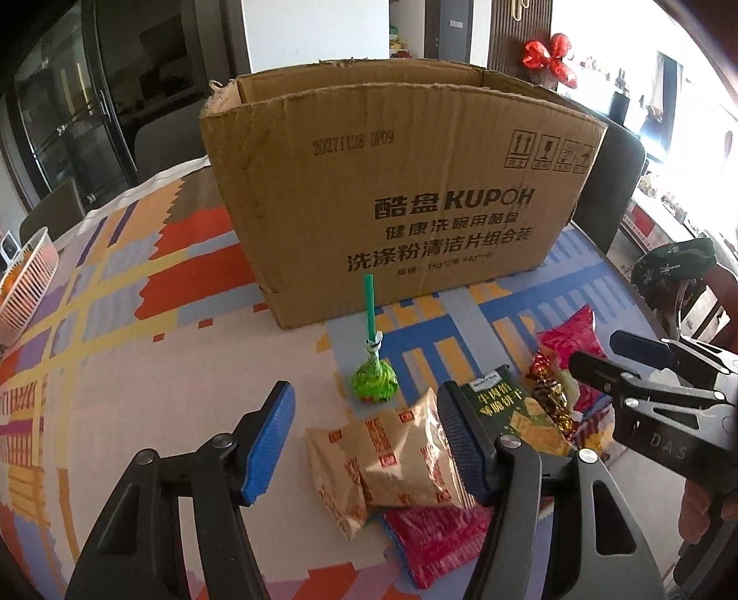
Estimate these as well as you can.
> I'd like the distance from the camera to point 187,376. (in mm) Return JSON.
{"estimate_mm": 175}
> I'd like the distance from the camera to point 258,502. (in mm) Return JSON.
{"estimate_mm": 129}
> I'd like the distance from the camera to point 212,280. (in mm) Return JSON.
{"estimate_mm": 229}
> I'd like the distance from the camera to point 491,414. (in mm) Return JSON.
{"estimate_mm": 136}
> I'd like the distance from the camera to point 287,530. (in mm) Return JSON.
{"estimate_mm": 120}
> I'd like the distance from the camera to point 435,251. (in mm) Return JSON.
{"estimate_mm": 166}
